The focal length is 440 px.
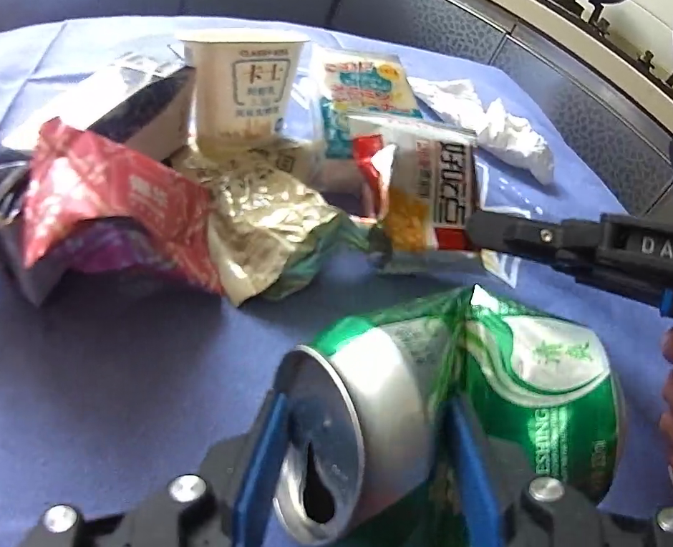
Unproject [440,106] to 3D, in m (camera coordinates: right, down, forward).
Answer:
(0.080, -0.132, 0.322)

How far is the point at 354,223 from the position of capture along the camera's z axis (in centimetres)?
18.1

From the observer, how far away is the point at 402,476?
0.086 m

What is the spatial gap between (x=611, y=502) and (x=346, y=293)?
6.85 inches

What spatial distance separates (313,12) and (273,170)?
80.5cm

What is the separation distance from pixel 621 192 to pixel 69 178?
75.4 cm

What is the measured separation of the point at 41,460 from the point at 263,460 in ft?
0.296

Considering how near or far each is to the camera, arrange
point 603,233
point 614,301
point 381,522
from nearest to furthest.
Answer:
point 381,522, point 603,233, point 614,301

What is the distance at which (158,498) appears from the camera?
7.0cm

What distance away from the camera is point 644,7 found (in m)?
0.784

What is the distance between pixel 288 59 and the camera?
0.194 metres

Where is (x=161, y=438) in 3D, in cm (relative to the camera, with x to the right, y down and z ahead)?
(-6.0, 5.5, 13.3)

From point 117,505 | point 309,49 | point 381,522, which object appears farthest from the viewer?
point 309,49

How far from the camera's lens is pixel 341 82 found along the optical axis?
0.775 feet

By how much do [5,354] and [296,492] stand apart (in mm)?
119

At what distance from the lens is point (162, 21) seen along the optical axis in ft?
1.042

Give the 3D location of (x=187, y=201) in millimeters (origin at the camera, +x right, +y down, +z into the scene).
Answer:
(-58, -28, 164)

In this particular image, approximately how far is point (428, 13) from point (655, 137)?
470 mm

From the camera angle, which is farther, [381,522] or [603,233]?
[603,233]

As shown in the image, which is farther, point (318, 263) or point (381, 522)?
point (318, 263)

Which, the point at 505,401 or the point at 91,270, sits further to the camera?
the point at 91,270

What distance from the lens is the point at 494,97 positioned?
1.320ft

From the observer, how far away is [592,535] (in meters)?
0.056
